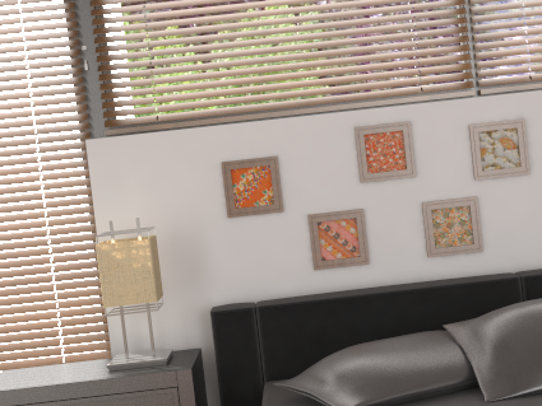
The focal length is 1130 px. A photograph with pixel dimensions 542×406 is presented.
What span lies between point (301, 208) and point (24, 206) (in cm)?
108

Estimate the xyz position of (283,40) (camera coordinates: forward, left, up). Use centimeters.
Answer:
(429, -5, 62)

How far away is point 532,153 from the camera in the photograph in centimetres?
402

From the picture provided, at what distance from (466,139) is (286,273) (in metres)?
0.80

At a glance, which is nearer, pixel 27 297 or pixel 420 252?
pixel 420 252

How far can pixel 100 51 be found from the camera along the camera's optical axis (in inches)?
169

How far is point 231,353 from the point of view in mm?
3872

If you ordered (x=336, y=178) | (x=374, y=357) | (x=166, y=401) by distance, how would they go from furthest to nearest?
1. (x=336, y=178)
2. (x=166, y=401)
3. (x=374, y=357)

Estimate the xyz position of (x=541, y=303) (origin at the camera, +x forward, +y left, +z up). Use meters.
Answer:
(3.39, -0.82, -0.31)

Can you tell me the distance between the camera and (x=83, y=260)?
440cm

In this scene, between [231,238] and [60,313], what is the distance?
78 cm

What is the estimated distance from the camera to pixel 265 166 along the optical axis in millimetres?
4029

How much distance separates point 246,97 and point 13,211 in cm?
98

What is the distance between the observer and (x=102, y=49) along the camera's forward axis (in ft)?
14.1

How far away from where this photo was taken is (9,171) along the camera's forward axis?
14.2 ft

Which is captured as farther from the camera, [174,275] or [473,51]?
[473,51]

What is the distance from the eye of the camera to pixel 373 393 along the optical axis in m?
3.20

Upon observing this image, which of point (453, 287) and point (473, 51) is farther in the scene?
point (473, 51)

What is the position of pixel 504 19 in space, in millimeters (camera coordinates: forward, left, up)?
(4335, -902, 709)

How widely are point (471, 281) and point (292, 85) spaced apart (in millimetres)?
1034

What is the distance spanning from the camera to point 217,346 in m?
3.87

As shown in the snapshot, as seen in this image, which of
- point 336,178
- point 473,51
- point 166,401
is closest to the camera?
point 166,401

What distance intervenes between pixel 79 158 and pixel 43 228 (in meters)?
0.30
